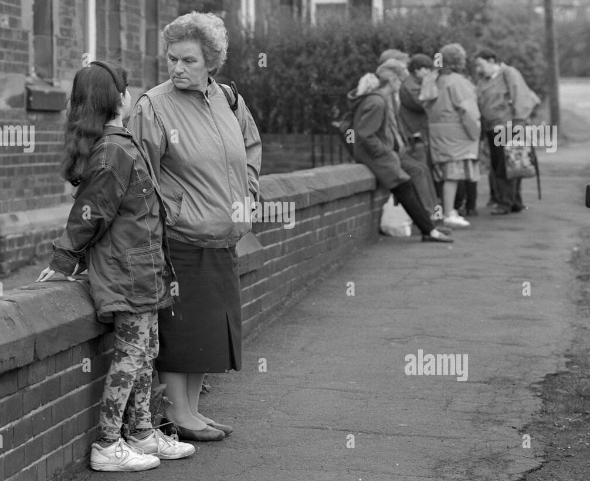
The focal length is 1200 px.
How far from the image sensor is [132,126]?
17.8 feet

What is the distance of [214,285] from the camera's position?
18.2 ft

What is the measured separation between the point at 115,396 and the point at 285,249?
4.24 meters

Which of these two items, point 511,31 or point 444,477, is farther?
point 511,31

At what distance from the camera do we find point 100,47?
45.2 ft

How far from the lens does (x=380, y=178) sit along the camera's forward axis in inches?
492

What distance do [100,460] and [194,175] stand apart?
1328mm

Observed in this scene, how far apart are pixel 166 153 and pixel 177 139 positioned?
8 cm

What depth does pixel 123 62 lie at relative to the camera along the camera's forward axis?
45.9ft

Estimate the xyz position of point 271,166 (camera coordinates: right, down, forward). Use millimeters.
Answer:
(-330, -1047, 17075)

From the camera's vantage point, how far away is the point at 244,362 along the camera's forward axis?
24.4 ft

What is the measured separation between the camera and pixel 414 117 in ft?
45.1

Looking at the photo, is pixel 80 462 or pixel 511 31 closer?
pixel 80 462

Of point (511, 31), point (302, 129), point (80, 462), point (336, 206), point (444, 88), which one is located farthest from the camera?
point (511, 31)

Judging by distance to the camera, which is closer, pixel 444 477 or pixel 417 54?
pixel 444 477

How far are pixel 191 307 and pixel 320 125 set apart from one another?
11588mm

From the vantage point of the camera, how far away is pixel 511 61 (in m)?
32.9

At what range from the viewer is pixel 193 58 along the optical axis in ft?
17.9

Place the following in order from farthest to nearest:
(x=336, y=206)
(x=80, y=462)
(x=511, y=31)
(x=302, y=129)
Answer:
(x=511, y=31), (x=302, y=129), (x=336, y=206), (x=80, y=462)

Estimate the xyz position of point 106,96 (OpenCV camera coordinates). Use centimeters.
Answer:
(-79, -60, 498)

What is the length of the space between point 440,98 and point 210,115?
28.2ft

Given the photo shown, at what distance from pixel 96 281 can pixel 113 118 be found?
69 cm

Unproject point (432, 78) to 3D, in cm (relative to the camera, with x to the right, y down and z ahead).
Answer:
(157, -185, 1378)
